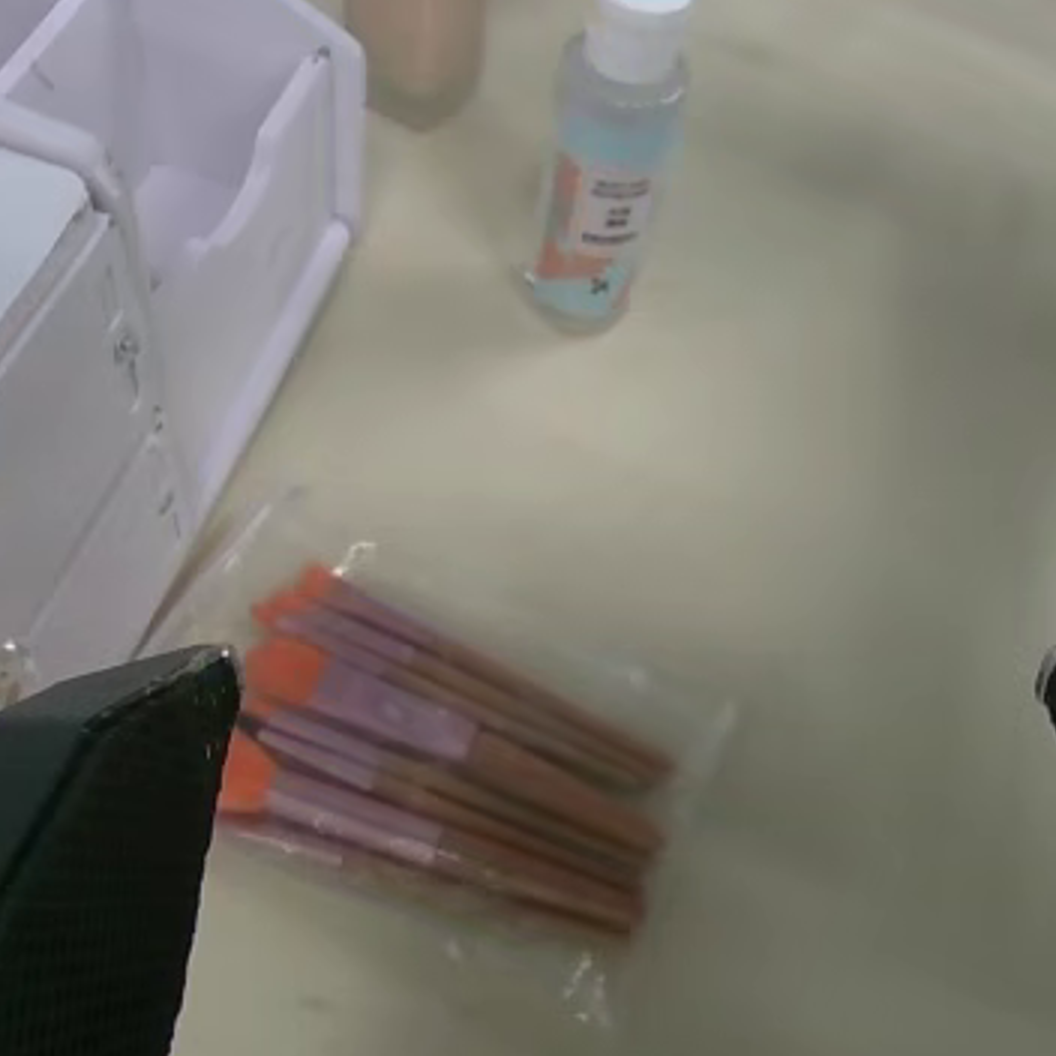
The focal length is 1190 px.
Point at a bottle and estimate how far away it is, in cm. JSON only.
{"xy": [625, 70], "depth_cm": 27.1}
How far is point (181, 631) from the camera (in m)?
0.282
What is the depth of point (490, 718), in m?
0.274
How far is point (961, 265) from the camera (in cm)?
37.8
